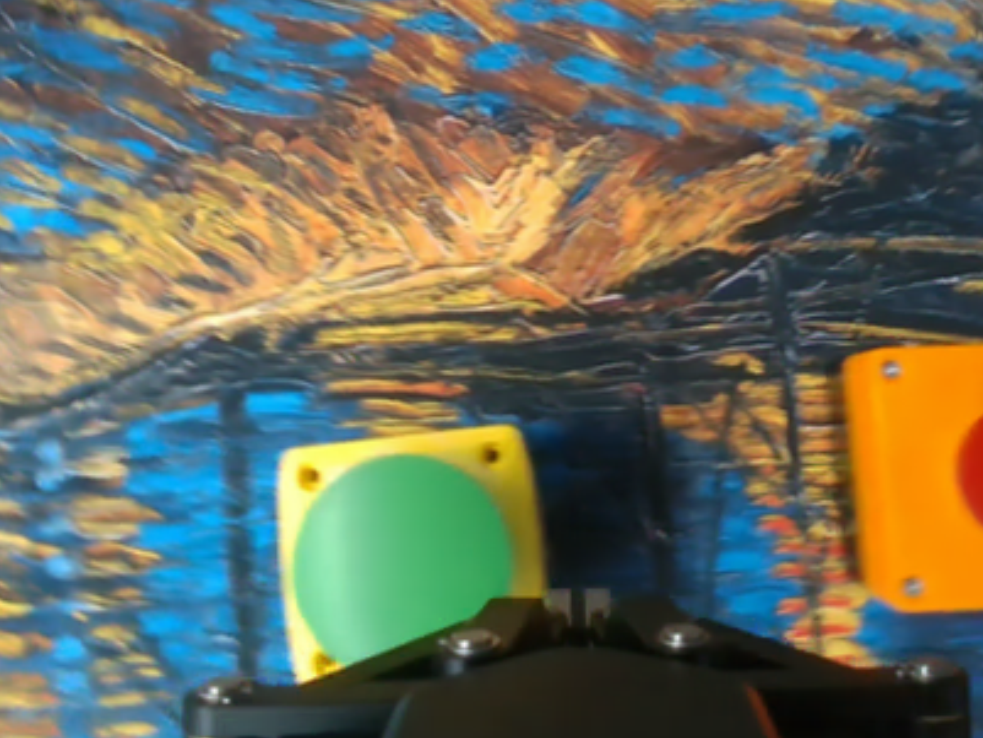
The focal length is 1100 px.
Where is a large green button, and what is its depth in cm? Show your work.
Pixel: (403, 560)
Edges: (296, 587), (497, 509)
Span in pixels = √((497 − 296)² + (587 − 509)²) = 216 px
Physical span ≈ 5.7 cm
Depth = focal length × physical span / span in pixels = 1100 × 5.7 / 216 = 29.0 cm
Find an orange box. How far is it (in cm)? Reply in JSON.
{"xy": [979, 420], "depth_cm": 31.1}
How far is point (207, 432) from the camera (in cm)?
38.7
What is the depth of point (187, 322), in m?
0.392
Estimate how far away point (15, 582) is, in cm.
38.1
